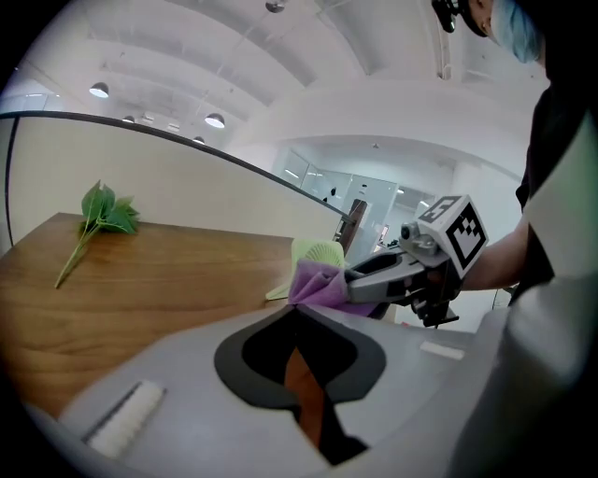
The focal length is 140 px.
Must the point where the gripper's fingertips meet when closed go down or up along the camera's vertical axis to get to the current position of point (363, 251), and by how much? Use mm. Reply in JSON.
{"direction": "down", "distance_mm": 336}

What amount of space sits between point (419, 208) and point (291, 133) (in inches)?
145.83

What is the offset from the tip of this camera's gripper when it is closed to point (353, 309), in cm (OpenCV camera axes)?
(6.5, 3.9, 5.0)

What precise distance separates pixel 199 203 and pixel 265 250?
0.281 meters

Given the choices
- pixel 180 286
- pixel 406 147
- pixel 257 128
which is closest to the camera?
pixel 180 286

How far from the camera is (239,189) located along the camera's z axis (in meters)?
0.497

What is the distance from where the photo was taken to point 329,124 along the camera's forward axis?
6.590ft

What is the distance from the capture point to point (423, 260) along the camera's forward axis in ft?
0.399

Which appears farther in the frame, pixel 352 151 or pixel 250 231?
pixel 352 151

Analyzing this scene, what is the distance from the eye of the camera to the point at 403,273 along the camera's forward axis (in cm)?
12.7

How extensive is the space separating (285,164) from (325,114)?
5.649 ft

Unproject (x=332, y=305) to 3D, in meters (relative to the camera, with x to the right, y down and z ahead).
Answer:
(0.040, 0.077, 0.145)

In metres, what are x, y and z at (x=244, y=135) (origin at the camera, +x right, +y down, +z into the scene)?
(-1.732, -3.388, 3.961)

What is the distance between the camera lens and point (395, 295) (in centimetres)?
12.9

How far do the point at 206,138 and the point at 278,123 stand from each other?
3.264 metres

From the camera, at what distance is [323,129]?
2.082 metres

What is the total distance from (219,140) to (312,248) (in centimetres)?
627.2

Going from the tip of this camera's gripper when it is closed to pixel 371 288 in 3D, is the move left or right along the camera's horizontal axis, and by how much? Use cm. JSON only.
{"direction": "right", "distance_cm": 7.4}

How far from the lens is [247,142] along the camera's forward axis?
12.366 feet

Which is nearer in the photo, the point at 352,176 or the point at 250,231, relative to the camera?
the point at 250,231

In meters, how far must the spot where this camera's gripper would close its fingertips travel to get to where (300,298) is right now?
0.049

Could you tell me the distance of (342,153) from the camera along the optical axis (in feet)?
11.798

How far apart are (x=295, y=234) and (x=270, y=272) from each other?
0.489 m

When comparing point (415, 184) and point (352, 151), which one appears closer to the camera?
point (415, 184)

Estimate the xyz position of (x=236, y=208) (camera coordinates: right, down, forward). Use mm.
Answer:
(-231, -110, 518)

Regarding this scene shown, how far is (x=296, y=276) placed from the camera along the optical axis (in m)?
0.170

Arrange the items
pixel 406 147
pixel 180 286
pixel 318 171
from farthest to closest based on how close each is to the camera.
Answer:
pixel 318 171, pixel 406 147, pixel 180 286
